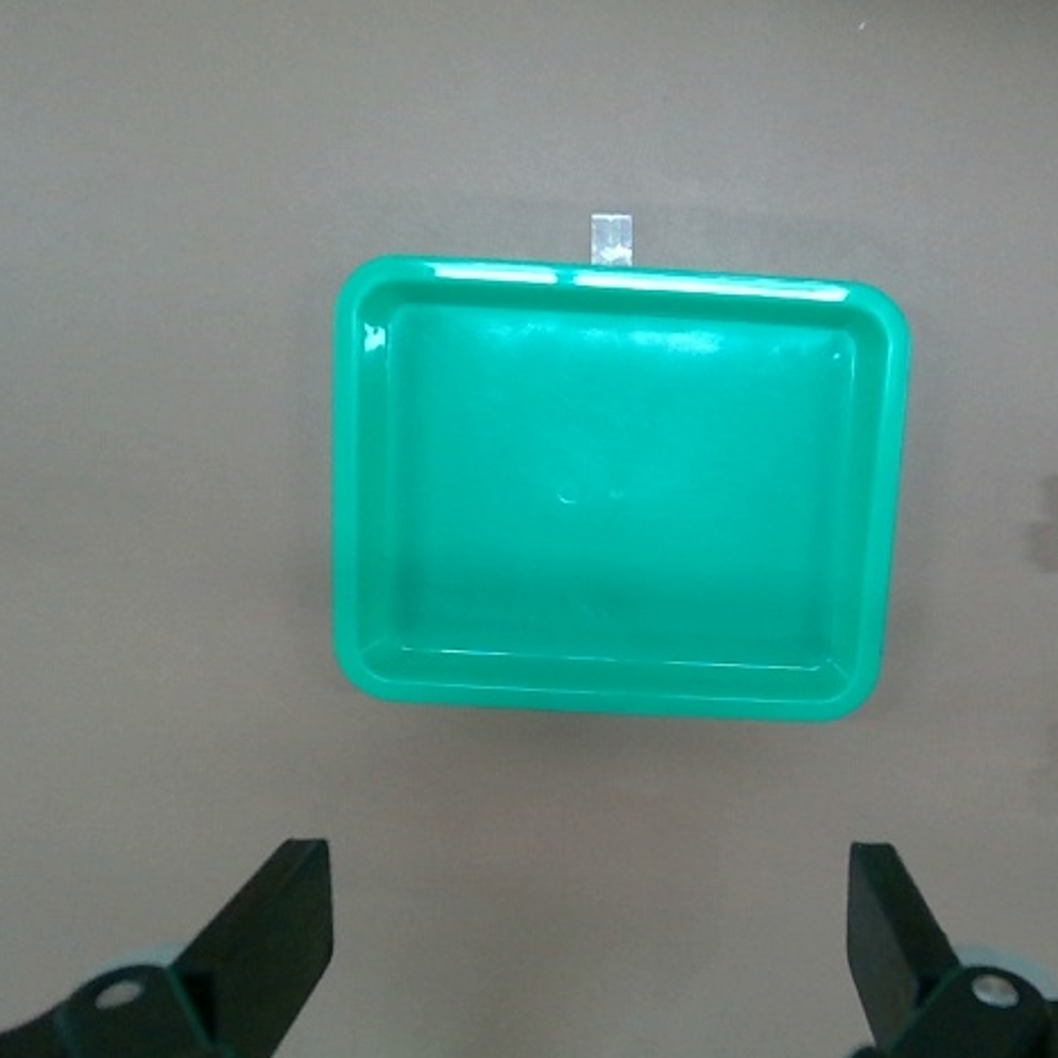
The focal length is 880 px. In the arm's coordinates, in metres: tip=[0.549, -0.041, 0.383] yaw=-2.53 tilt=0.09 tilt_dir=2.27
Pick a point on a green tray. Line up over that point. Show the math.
Green tray: pixel (619, 476)
Spot straight below the gripper: (627, 523)
Gap right in the image ≈ -0.003 m
Gap up in the image ≈ 0.028 m
Image right, in the arm's axes = (cos(yaw), sin(yaw)) = (cos(-2.53), sin(-2.53)) = (-0.819, -0.574)
Image up, in the arm's axes = (-sin(yaw), cos(yaw)) = (0.574, -0.819)
Move = gap right * image right + gap up * image up = -0.003 * (-0.819, -0.574) + 0.028 * (0.574, -0.819) = (0.019, -0.021) m
Target = tip + move = (0.549, -0.041) + (0.019, -0.021) = (0.568, -0.062) m
Length of the move = sqrt(0.019^2 + (-0.021)^2) = 0.028 m
Already lined up (within 0.02 m)? 0.028 >= 0.02, so no
